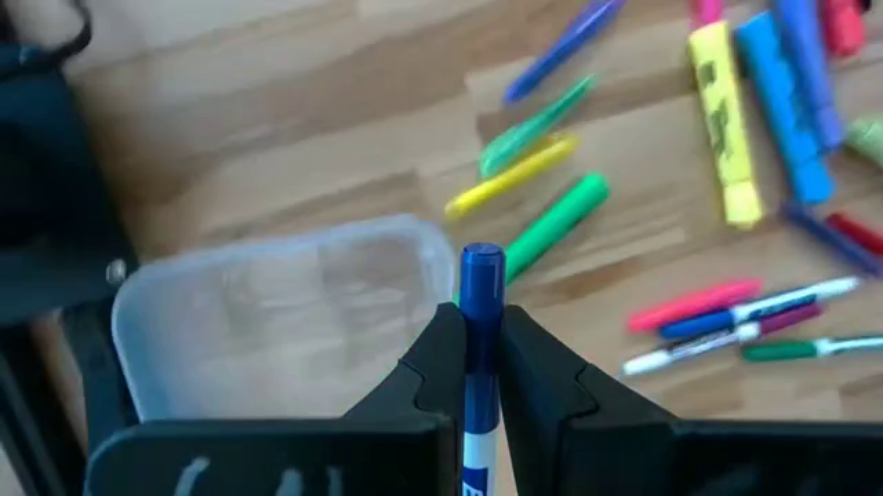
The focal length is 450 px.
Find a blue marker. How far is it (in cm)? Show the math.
Position in the image: (759, 42)
Endpoints: (768, 116), (805, 102)
Span in pixels = sqrt((805 - 768)**2 + (116 - 102)**2) = 40 px
Actual span ~ 2.4 cm
Depth = focal length * actual span / span in pixels = 450 * 2.4 / 40 = 27.0 cm
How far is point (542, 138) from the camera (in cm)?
26.5
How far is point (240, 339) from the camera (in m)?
0.267
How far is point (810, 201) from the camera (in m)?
0.279
